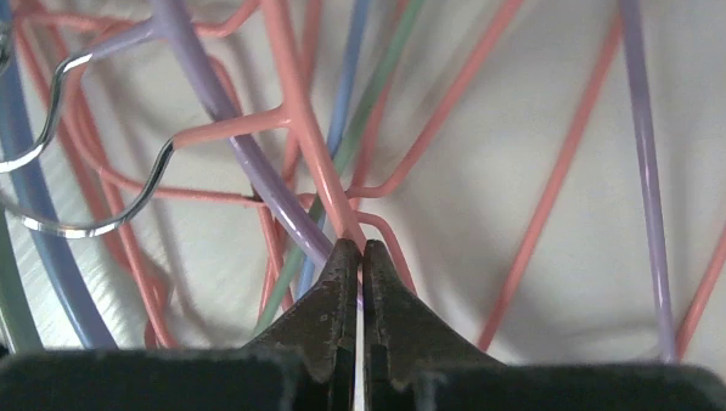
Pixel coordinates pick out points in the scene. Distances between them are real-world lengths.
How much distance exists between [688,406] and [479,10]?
0.144 metres

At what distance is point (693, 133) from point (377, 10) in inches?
4.26

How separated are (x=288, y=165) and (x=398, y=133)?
39 millimetres

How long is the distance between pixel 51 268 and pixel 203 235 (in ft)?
0.182

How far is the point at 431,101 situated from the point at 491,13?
0.105 feet

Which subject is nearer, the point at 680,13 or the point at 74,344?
the point at 680,13

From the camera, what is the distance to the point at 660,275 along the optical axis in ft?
0.606

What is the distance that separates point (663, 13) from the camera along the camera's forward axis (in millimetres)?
153

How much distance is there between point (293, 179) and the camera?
18.1cm

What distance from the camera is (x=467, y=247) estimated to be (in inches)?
7.35

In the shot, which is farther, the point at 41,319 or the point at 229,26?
the point at 41,319

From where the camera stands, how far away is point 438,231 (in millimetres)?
185

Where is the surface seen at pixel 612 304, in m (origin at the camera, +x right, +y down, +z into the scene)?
(0.091, 0.036, 0.191)

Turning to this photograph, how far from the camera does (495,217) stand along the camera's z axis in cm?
18.2

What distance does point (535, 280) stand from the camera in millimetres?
189

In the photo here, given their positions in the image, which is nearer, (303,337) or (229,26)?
(303,337)

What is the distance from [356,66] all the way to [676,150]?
107 mm

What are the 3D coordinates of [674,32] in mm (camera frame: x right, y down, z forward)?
(94, -52, 154)

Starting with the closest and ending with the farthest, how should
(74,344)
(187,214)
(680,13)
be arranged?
(680,13), (187,214), (74,344)

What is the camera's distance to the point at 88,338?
19.7 centimetres

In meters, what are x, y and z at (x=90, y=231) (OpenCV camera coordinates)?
(-0.099, 0.009, 0.191)

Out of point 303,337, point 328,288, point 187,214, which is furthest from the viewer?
point 187,214

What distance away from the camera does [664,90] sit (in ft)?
0.528
